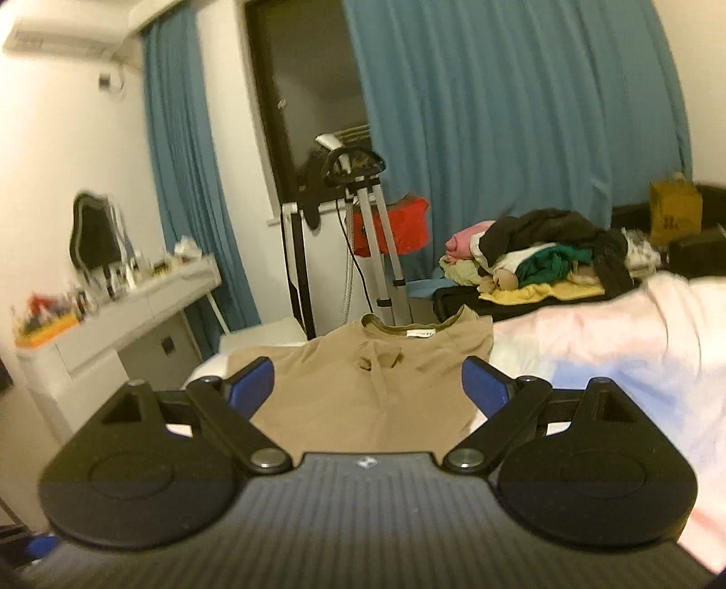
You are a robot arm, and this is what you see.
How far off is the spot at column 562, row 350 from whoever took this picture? 0.485m
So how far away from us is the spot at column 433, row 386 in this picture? 0.482m
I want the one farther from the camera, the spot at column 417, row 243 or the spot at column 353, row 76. The spot at column 353, row 76
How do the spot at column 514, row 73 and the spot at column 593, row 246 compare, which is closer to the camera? The spot at column 593, row 246
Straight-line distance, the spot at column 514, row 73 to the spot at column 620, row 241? 0.878m
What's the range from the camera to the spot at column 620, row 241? 1.001m
